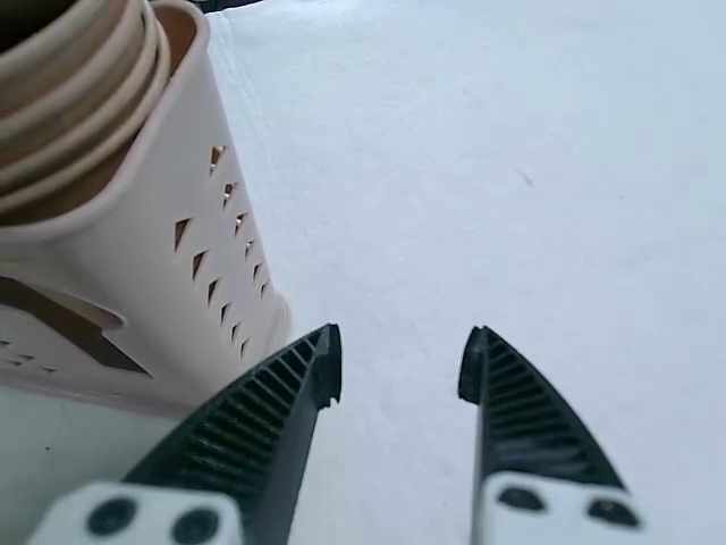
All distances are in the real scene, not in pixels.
The distance separating the spot at (x=616, y=225) and the spot at (x=663, y=73) is roughly 132 millimeters.
The spot at (x=146, y=286) lies at roughly 130 millimeters from the camera.
The spot at (x=437, y=419) has a depth from the camera of 231 millimeters.
In the comparison between the spot at (x=663, y=73) and the spot at (x=90, y=40), the closer to the camera is the spot at (x=90, y=40).
The 3D distance between the spot at (x=146, y=286) and the spot at (x=423, y=494) comes to 148 millimeters.
